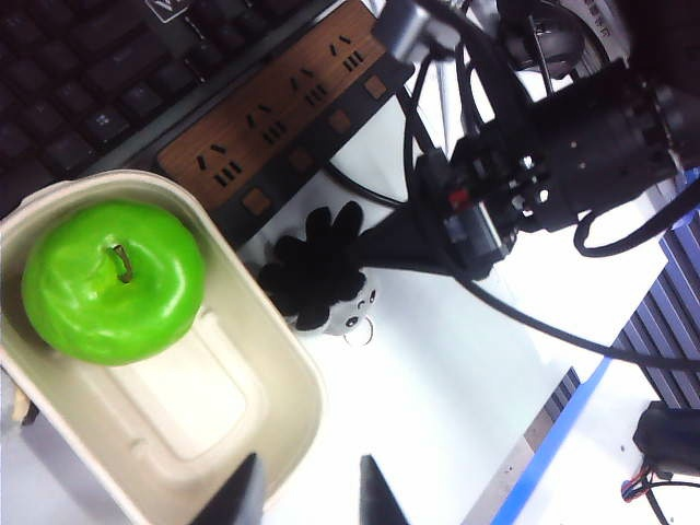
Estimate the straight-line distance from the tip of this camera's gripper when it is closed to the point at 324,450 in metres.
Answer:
0.250

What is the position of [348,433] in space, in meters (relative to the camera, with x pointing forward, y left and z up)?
(0.340, 0.008, -0.116)

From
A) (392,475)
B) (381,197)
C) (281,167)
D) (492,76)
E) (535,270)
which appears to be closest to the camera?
(492,76)

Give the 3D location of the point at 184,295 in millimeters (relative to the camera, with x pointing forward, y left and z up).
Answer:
(233, 82, -15)

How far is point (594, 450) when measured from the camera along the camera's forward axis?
458mm

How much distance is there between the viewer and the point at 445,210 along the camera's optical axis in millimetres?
223

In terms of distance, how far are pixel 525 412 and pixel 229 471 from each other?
0.255m

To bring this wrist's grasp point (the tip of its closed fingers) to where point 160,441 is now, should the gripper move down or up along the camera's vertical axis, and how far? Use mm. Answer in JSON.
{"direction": "down", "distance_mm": 61}

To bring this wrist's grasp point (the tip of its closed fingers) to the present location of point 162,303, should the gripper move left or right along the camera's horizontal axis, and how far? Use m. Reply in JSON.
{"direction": "left", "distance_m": 0.081}

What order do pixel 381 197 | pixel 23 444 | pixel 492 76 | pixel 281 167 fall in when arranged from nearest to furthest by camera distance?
pixel 492 76, pixel 23 444, pixel 281 167, pixel 381 197

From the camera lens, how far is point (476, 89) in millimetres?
461

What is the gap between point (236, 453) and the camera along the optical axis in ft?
0.971

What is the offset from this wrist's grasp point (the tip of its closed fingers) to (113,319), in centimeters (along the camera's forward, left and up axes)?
(12.4, 9.9, 1.3)

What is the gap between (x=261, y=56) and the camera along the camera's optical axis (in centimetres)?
31.6

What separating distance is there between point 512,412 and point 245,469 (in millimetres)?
371

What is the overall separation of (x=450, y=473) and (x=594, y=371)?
196 mm

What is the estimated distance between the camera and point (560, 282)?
1.558ft

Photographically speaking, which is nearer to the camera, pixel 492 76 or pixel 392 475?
pixel 492 76

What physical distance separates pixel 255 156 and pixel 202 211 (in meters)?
0.056

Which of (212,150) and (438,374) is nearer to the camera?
(212,150)

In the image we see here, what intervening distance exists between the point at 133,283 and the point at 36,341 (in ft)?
0.205

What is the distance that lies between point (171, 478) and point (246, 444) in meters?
0.044

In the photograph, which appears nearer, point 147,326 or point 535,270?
point 147,326

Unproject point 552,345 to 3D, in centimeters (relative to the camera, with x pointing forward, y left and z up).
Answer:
(45.5, -17.7, -7.4)

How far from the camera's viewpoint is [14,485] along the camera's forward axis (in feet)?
0.801

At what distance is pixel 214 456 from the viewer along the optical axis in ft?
0.953

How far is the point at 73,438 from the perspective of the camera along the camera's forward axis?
0.219 meters
